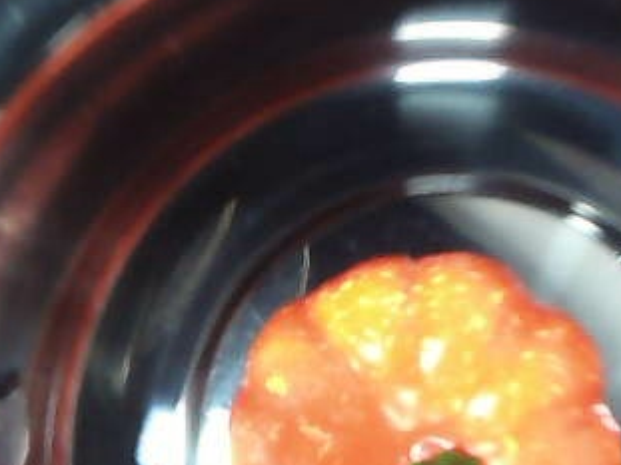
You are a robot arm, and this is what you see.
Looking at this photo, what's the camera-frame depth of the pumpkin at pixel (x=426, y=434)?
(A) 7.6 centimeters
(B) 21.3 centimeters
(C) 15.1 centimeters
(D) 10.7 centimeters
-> (C) 15.1 centimeters
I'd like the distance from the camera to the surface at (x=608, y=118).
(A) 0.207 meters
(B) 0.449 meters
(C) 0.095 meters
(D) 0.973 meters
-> (A) 0.207 meters
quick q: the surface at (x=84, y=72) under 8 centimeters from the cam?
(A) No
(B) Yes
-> (A) No
